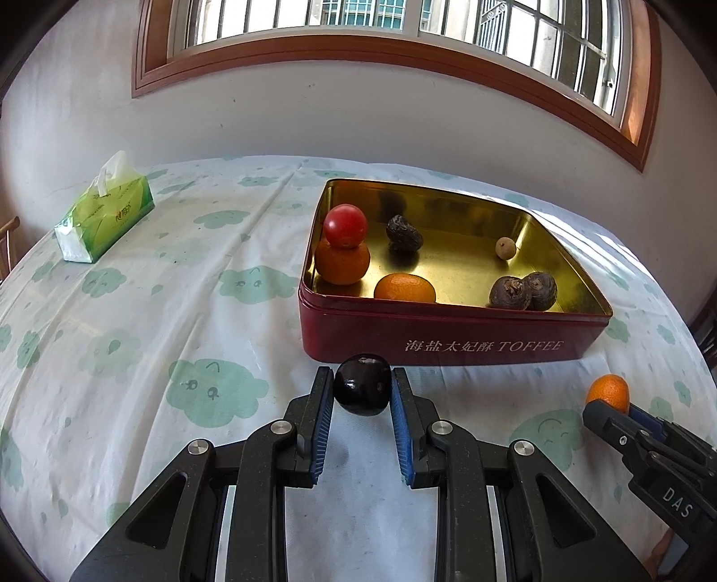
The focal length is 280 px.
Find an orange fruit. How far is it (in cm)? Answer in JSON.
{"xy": [397, 285], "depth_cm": 17.0}
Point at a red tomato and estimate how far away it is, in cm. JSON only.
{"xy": [344, 223], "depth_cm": 17.6}
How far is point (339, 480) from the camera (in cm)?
11.1
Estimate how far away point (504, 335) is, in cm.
14.6
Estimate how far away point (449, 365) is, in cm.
16.4
